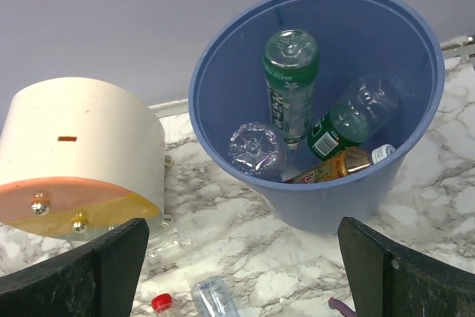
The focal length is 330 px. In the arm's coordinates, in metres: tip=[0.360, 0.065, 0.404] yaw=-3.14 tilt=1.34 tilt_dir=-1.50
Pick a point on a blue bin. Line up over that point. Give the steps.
Blue bin: at (374, 37)
Spot straight below the gripper: (320, 304)
Gap right in the image ≈ 0.108 m
Gap up in the image ≈ 0.259 m
Image right, in the arm's axes = (cos(yaw), sin(yaw)) = (cos(-3.14), sin(-3.14)) = (-1.000, -0.002)
Image up, in the arm's axes = (-sin(yaw), cos(yaw)) = (0.002, -1.000)
Move = gap right × image right + gap up × image up = 0.108 × (-1.000, -0.002) + 0.259 × (0.002, -1.000) = (-0.107, -0.259) m
New position = tip + move = (0.360, 0.065) + (-0.107, -0.259) = (0.253, -0.194) m
Length of the move = √((-0.107)² + (-0.259)²) = 0.280 m
Lined up before moving (within 0.02 m)? 0.280 ≥ 0.02, so no
